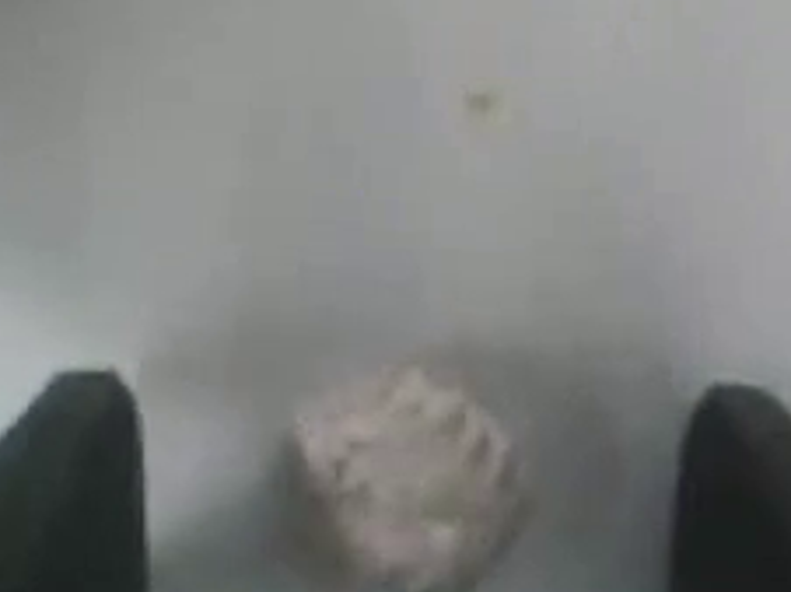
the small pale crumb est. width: 1.7 centimeters.
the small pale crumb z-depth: 12.2 centimeters.
